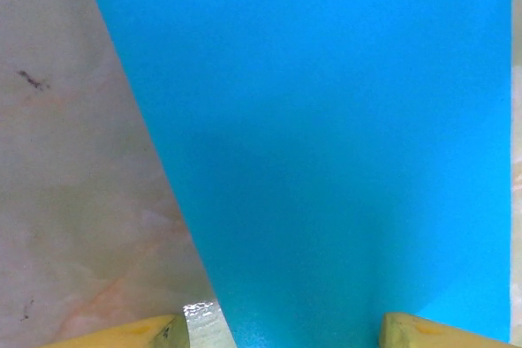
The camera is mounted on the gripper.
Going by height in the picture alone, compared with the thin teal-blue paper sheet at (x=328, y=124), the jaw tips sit lower.
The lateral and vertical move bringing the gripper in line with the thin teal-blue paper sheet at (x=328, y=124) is 1.1 centimetres to the right and 4.8 centimetres up.
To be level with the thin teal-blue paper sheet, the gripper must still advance 1.0 centimetres.
